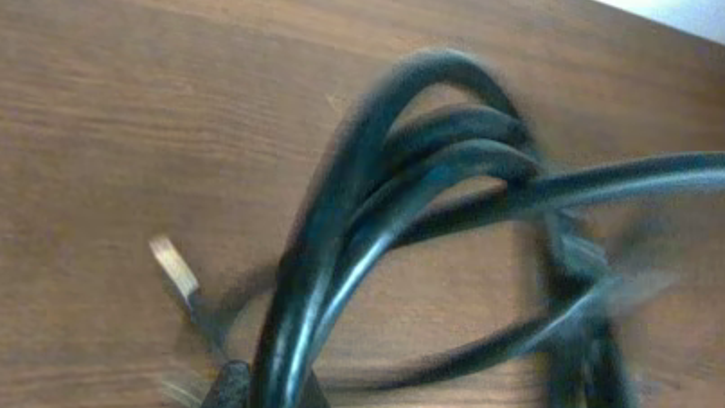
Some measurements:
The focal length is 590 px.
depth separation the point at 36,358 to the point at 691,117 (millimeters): 459
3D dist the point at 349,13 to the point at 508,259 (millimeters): 238
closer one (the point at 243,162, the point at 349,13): point at 243,162
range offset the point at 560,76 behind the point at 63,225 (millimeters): 310
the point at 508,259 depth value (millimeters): 489
